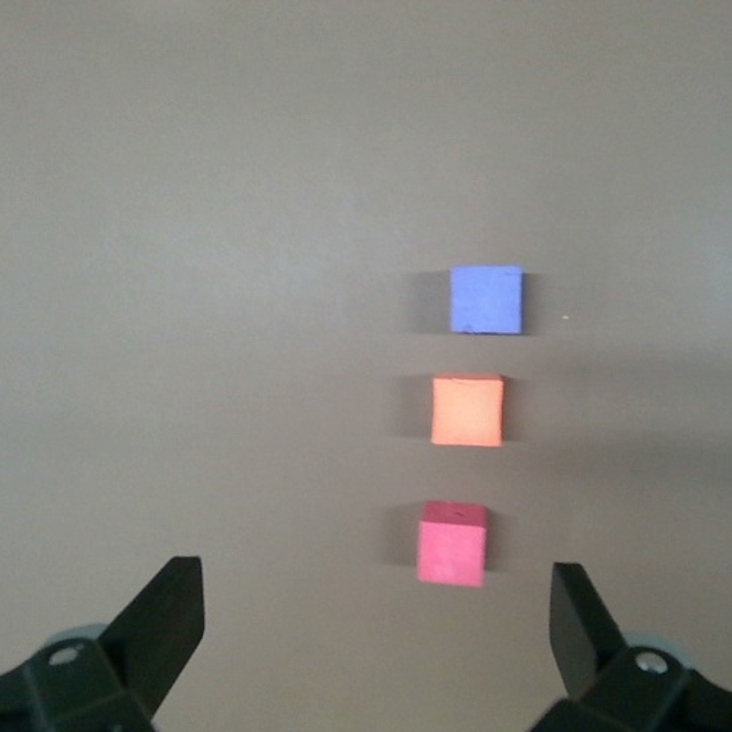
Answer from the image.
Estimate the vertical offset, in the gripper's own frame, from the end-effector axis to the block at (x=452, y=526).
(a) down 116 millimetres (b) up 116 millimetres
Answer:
a
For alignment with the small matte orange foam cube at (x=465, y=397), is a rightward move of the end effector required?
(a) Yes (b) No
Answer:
a
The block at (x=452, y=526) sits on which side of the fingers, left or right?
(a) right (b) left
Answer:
a
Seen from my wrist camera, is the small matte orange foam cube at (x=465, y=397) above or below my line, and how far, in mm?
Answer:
Up 5 millimetres.
